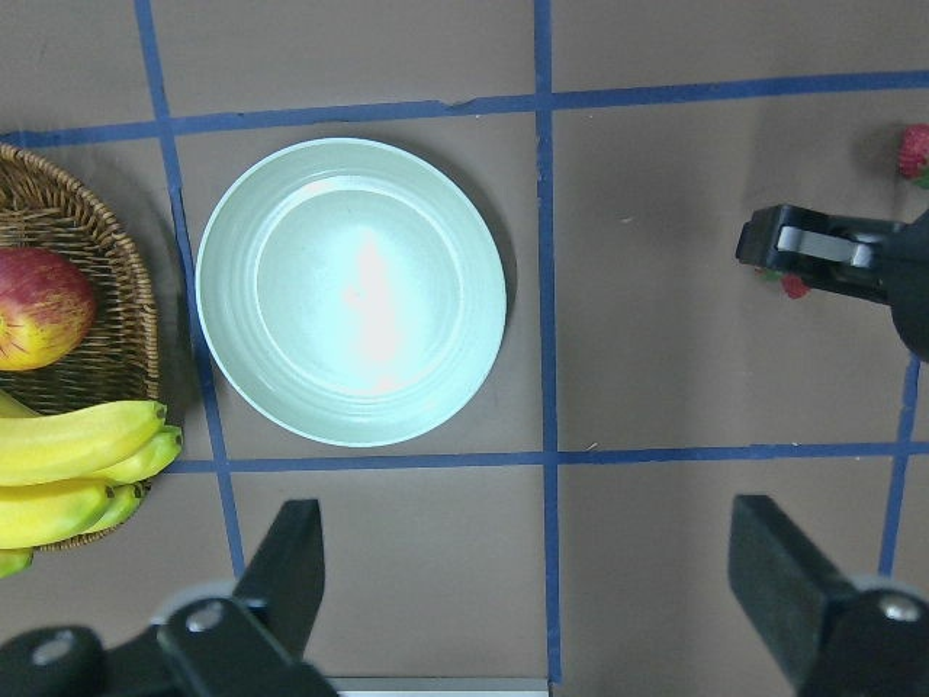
Query: Please state the horizontal and vertical adjustment that aligns the gripper's axis with the pale mint-green plate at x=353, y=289. (Unit: centimeters) Count right and up as positive.
Result: -9.8, 1.6
Query: tcp to the pale mint-green plate along the approach axis, how far
(Unit: centimeters)
Result: 29.1
